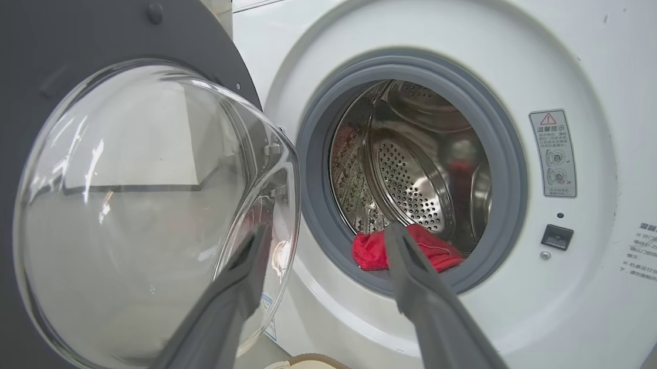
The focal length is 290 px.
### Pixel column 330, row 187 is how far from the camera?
Roughly 54.4 centimetres from the viewpoint.

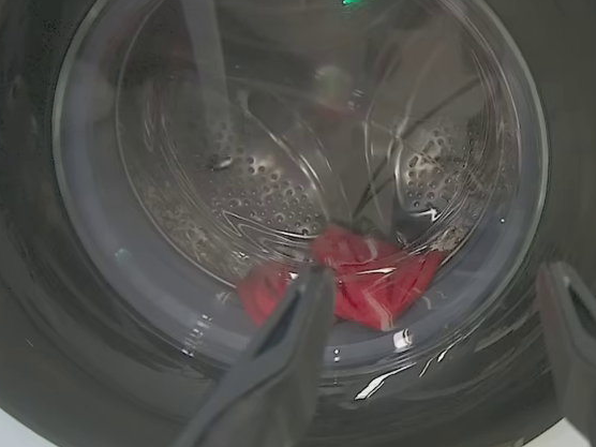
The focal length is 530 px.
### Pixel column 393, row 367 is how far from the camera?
Roughly 40.7 centimetres from the viewpoint.

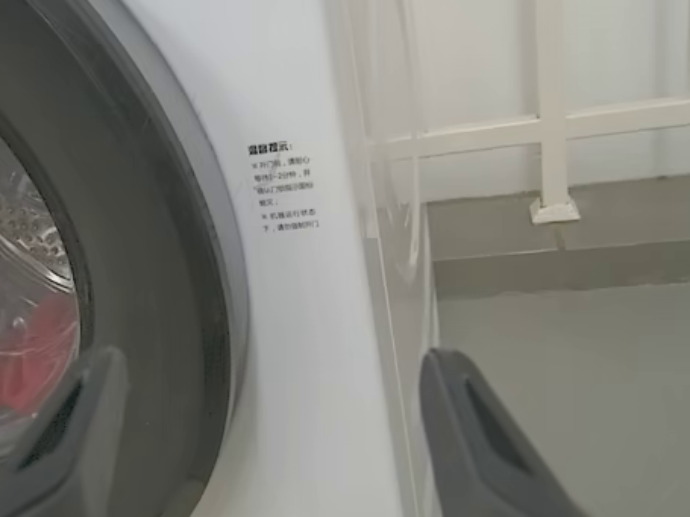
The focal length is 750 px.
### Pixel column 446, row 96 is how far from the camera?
Roughly 116.1 centimetres from the viewpoint.

